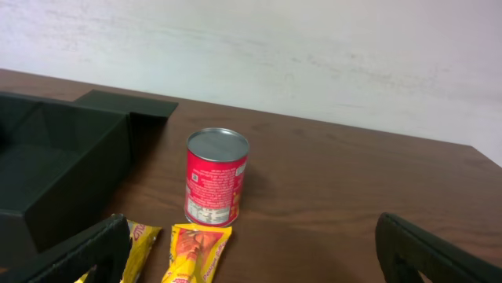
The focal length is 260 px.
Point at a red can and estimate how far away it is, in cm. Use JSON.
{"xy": [216, 145], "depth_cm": 27.7}
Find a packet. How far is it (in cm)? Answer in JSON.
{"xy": [198, 240], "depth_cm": 24.7}
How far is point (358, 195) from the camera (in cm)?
40.1
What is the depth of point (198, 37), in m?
0.57
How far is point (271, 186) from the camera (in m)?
0.39
